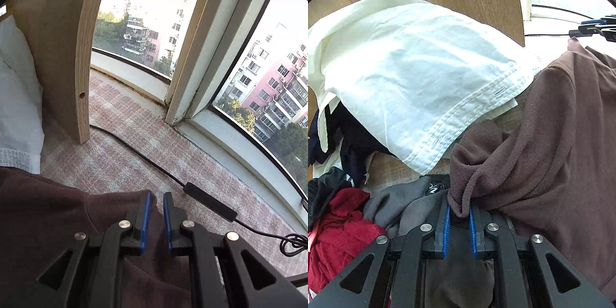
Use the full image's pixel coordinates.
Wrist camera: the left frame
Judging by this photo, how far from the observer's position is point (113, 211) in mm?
152

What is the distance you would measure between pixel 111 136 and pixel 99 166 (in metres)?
0.048

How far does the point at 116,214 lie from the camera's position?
151mm

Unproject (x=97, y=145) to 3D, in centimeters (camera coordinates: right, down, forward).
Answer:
(-8.0, -1.3, 19.6)

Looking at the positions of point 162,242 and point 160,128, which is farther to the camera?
point 160,128

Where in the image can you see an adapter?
(210, 205)

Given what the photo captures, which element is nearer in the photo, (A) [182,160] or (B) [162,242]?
(B) [162,242]

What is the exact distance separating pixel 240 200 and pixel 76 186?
0.773 ft

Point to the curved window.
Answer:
[274, 95]

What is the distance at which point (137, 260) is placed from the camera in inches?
5.31

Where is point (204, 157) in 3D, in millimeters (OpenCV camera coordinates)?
(75, 4, 211)

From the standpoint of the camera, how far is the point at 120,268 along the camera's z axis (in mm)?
51

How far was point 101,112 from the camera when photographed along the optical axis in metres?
0.220

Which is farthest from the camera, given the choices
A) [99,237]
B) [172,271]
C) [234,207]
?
[234,207]

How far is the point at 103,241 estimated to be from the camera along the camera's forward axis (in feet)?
0.208

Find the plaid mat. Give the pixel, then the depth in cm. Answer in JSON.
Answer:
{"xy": [132, 154], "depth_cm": 19.7}

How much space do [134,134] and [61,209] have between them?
0.478 ft

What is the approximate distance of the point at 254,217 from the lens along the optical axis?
6.92 inches

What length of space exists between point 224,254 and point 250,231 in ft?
0.538

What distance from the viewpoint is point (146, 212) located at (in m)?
0.094

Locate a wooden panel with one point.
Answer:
(61, 71)
